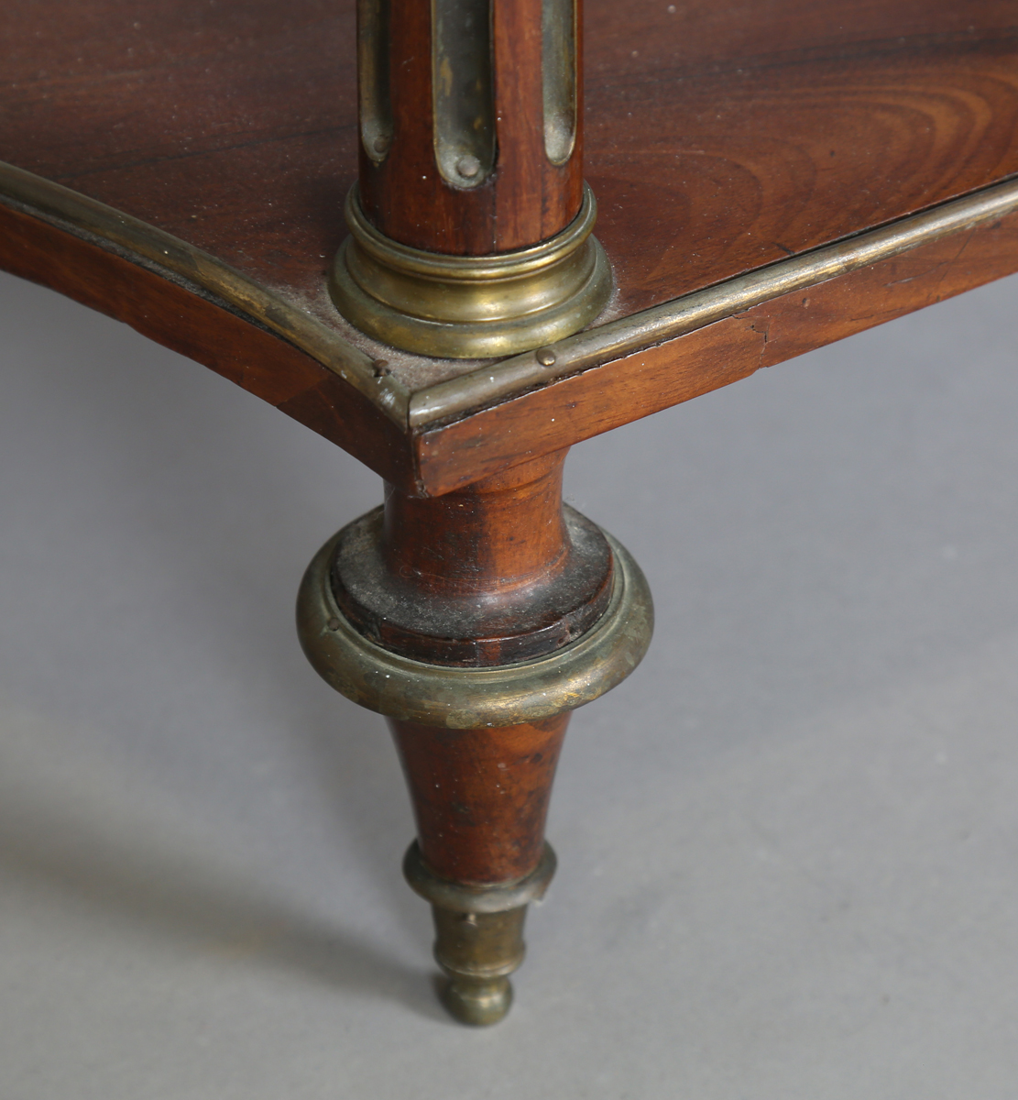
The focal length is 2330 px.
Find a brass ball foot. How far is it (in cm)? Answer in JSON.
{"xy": [477, 1000], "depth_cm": 49.9}
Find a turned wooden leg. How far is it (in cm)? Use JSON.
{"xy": [478, 684], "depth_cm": 41.3}
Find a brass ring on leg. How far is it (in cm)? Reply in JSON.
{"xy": [475, 684], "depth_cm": 41.3}
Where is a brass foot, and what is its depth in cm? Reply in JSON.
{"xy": [478, 935], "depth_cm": 48.3}
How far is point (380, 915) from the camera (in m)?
0.529
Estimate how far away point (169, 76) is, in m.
0.449
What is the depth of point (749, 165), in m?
0.417
